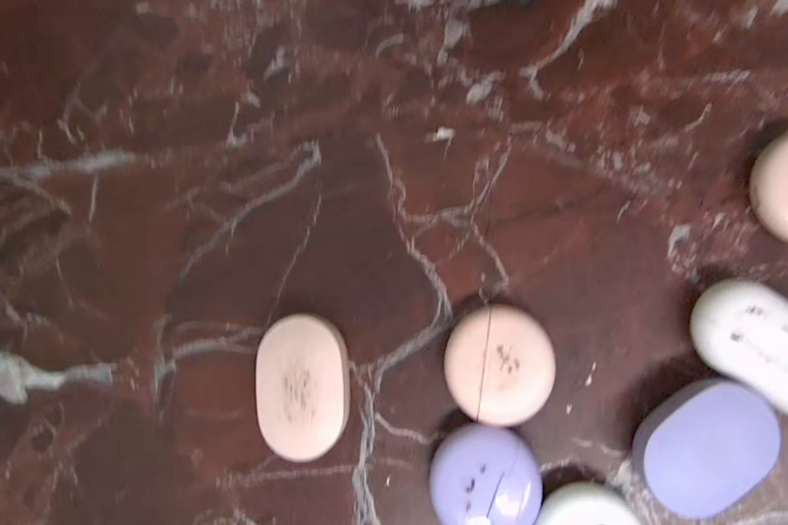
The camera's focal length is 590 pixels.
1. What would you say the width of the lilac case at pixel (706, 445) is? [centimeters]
roughly 6.0 cm
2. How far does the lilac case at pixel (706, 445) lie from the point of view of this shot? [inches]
Somewhere near 9.6 in.
